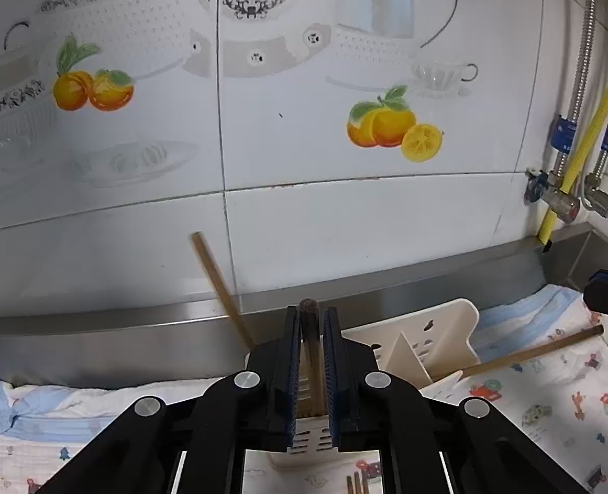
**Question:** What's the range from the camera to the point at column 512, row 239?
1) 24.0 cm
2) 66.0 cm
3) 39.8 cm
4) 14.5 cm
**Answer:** 3) 39.8 cm

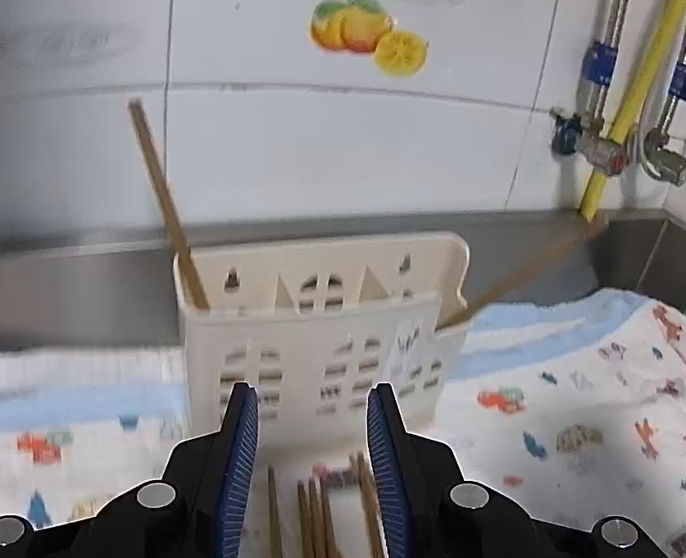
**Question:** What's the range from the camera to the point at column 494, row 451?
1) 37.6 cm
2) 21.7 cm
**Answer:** 1) 37.6 cm

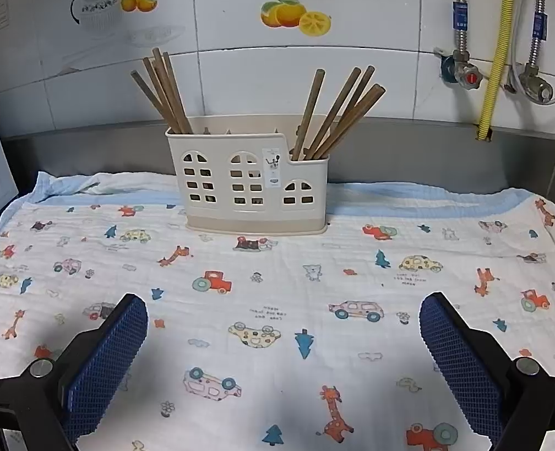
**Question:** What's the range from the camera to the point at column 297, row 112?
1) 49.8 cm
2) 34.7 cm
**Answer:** 1) 49.8 cm

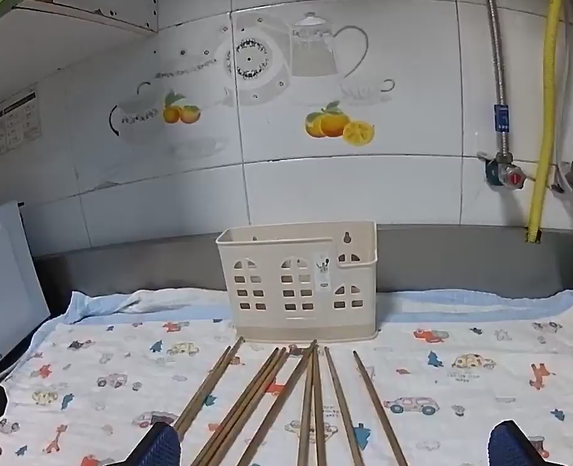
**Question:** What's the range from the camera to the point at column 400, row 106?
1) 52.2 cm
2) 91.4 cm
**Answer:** 1) 52.2 cm

